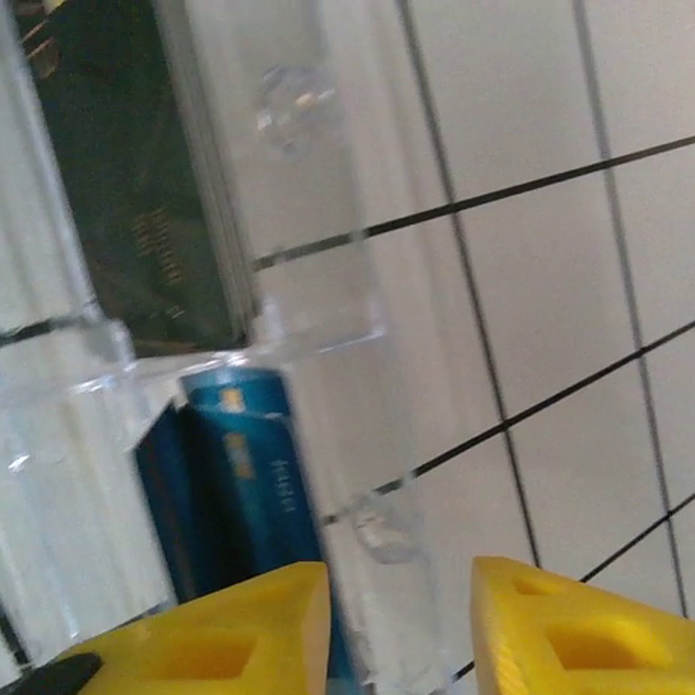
The dark card @ x=128, y=198 never gets reached by a sideways scan starting at the image centre if the scan goes which way, right or left? Answer: right
If the gripper must avoid moving toward the dark card @ x=128, y=198, should it shift right or left in the camera image? Answer: right
Suppose the image is rotated 180 degrees. Which of the blue card @ x=257, y=501 or the dark card @ x=128, y=198 would end up nearer the bottom edge? Answer: the dark card
